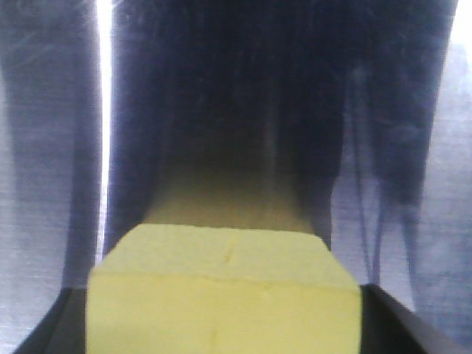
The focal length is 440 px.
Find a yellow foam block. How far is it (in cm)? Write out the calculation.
Pixel: (220, 327)
Edges: (87, 325), (360, 325)
Size in pixels = 360 − 87 = 273 px
Physical size ≈ 4.9 cm
Depth = focal length × physical size ÷ size in pixels = 440 × 4.9 ÷ 273 = 7.9 cm
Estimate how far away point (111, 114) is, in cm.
13.9
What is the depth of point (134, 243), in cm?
10.2
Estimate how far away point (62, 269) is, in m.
0.147
